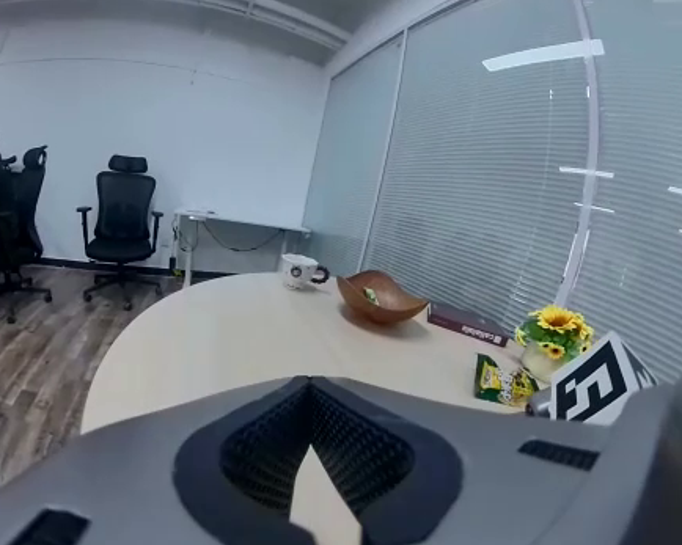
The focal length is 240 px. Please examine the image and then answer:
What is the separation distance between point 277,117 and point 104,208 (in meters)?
1.89

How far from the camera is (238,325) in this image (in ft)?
1.35

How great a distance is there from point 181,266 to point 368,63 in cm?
253.4

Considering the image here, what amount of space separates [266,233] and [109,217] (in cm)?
149.2

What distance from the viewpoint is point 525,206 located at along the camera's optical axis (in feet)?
2.64

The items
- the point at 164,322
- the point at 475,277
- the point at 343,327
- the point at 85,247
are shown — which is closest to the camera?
the point at 164,322

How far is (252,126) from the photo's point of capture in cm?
204.1

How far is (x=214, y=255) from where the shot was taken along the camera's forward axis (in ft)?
7.11

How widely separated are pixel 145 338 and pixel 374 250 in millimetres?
1356

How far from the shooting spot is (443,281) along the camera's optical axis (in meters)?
1.11

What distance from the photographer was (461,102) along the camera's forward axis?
1.00m

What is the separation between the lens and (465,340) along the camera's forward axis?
0.62 m

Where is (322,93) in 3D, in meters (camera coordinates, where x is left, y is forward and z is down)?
(0.150, 2.275, -2.022)

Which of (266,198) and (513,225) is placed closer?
(513,225)

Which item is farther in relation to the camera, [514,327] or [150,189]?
[150,189]

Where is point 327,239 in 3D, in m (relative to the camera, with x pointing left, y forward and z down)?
(0.110, 1.992, -0.280)

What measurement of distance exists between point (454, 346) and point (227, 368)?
1.710 ft

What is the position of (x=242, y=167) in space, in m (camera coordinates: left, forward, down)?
(0.964, 2.108, -1.061)

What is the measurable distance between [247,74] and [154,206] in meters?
1.67

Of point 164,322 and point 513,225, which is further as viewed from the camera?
point 513,225

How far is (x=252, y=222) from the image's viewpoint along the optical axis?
194.8 centimetres

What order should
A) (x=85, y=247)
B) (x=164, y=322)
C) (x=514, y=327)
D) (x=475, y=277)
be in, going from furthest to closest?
(x=85, y=247) → (x=475, y=277) → (x=514, y=327) → (x=164, y=322)

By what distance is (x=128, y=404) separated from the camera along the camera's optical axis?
178 millimetres
